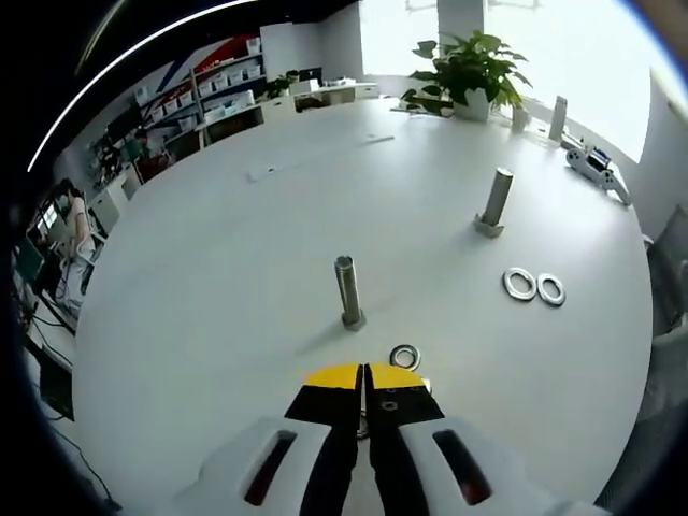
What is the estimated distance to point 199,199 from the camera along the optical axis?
30.9 centimetres

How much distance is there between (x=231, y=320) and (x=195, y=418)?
8.3 centimetres

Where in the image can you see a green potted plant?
[464,67]

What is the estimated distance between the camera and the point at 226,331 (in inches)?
5.63

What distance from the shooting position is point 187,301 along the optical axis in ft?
0.54

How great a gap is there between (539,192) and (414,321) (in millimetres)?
308

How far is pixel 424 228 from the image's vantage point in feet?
0.68

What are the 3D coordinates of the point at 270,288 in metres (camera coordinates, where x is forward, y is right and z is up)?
(0.169, -0.070, -0.021)

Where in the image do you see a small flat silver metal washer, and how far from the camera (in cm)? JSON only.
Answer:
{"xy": [405, 356], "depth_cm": 12.6}

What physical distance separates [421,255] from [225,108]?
3.22m

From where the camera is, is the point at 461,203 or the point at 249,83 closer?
the point at 461,203

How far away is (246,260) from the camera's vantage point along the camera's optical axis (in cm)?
19.3

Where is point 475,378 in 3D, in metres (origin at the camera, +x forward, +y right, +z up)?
(0.110, 0.070, -0.071)

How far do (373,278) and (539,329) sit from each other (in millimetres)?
136

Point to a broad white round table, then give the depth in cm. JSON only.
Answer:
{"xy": [215, 280], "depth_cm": 17.9}

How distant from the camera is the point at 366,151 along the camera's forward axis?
36.1cm

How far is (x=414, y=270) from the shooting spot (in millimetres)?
172

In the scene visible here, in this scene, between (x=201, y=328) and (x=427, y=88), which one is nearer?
(x=201, y=328)

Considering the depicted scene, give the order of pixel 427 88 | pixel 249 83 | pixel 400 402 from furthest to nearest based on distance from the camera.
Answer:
pixel 249 83 → pixel 427 88 → pixel 400 402

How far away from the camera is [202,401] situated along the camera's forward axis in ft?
0.34
